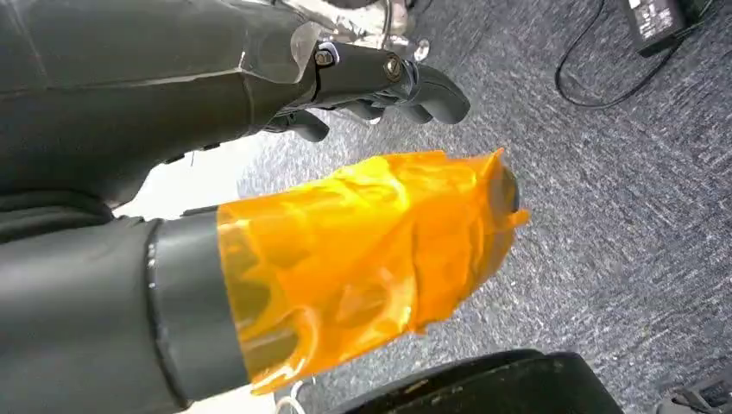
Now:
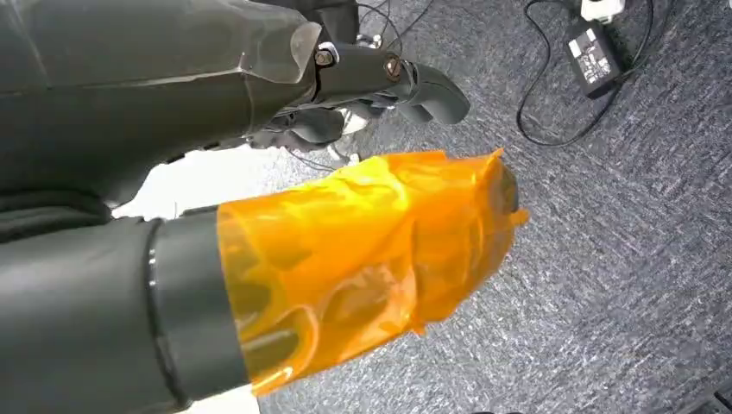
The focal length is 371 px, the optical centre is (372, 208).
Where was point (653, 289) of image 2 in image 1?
[681, 264]
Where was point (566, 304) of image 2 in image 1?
[585, 273]
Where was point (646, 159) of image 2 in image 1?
[696, 127]
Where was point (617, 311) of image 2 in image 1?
[638, 284]
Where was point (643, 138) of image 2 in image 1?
[697, 103]
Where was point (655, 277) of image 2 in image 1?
[686, 252]
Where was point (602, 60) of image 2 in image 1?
[664, 12]
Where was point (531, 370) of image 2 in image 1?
[539, 335]
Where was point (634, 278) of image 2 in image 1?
[663, 252]
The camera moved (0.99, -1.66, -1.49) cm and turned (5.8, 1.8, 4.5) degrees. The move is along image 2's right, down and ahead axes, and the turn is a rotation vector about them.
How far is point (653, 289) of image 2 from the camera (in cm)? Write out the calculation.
Match in image 1: (681, 264)
Lens distortion: small
Corrected for the turn = (681, 264) rotated by (-5.8, -1.8, -4.5) degrees = (672, 277)
Parallax in x = 672 − 653 = 19 px
Pixels from centre = 672 − 372 = 300 px
Depth = (focal length × move right − pixels from centre × move ahead) / parallax = (371 × 0.99 − 300 × (-1.49)) / 19 = (367.29 − (-447)) / 19 = 814.29 / 19 = 42.9 cm
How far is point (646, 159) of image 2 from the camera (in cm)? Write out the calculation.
Match in image 1: (696, 127)
Lens distortion: small
Corrected for the turn = (696, 127) rotated by (-5.8, -1.8, -4.5) degrees = (664, 144)
Parallax in x = 664 − 646 = 18 px
Pixels from centre = 664 − 372 = 292 px
Depth = (focal length × move right − pixels from centre × move ahead) / parallax = (371 × 0.99 − 292 × (-1.49)) / 18 = (367.29 − (-435.08)) / 18 = 802.37 / 18 = 44.6 cm
